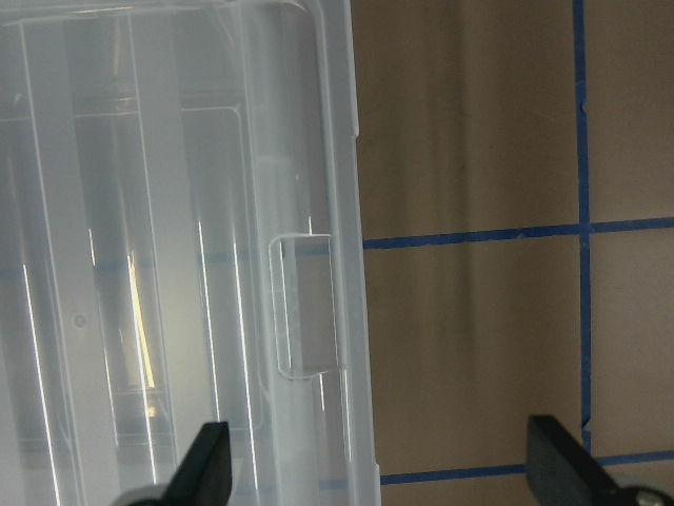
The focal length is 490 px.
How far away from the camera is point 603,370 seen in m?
0.477

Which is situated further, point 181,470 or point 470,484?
point 470,484

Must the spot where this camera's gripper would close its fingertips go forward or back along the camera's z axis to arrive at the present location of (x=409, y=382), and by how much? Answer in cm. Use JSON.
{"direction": "forward", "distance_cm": 31.6}

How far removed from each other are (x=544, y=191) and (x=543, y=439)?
366 millimetres

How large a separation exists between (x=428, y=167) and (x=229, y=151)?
182 mm

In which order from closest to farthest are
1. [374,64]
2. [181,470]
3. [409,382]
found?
[181,470], [374,64], [409,382]

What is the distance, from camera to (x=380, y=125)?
1.460 feet

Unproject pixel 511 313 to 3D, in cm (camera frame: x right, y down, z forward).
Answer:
(16.6, 5.7, 46.9)

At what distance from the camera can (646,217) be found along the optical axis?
45.9 cm

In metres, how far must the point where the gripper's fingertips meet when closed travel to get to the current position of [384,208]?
0.312

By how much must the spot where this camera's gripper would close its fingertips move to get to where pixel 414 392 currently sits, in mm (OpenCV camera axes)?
(62, 77, 317)

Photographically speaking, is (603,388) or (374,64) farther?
(603,388)

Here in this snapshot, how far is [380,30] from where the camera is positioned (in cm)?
43.5

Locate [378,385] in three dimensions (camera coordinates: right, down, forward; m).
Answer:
(0.039, 0.127, 0.476)

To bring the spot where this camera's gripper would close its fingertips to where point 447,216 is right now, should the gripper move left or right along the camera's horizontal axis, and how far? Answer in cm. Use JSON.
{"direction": "right", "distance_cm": 8.9}

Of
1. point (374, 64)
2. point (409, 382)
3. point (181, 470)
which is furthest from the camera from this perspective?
point (409, 382)

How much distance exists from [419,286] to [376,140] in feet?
0.465

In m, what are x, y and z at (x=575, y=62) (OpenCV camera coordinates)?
(0.215, -0.174, 0.441)

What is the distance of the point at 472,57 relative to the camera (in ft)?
1.442

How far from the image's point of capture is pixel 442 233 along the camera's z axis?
1.504 feet

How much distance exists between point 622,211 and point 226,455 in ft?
1.464

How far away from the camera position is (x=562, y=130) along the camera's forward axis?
0.448m

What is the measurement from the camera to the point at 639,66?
1.451 feet

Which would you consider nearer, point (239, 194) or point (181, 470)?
point (181, 470)

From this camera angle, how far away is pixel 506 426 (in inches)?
19.02

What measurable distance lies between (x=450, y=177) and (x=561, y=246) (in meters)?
0.125

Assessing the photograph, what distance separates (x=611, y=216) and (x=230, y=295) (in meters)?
0.365
